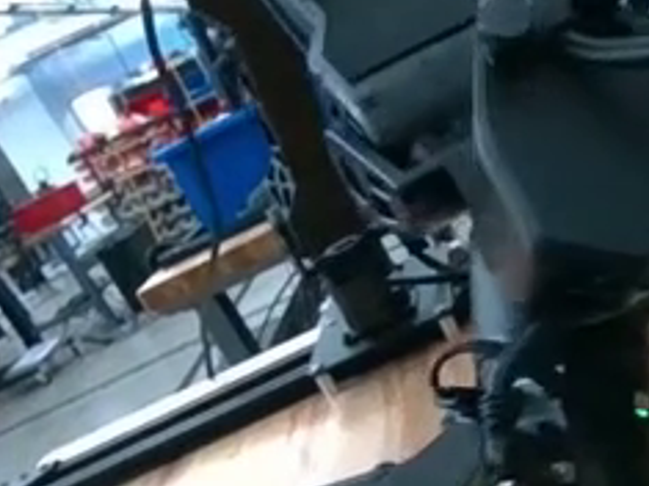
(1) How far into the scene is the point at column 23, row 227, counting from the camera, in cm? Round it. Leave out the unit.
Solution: 543
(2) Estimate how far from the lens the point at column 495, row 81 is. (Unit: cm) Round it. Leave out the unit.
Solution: 20
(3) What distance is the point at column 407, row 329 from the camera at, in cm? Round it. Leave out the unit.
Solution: 72
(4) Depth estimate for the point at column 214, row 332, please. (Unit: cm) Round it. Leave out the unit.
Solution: 190
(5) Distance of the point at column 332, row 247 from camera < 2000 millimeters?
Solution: yes
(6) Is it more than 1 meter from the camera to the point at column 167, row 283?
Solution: yes
